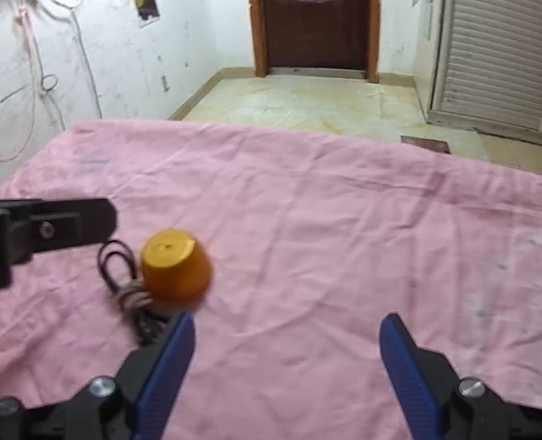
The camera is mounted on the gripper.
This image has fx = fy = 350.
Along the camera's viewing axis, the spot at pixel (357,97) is 2.1 m out.
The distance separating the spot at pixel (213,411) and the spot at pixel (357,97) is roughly 2.2 m.
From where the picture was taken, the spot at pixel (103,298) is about 0.2 m away.
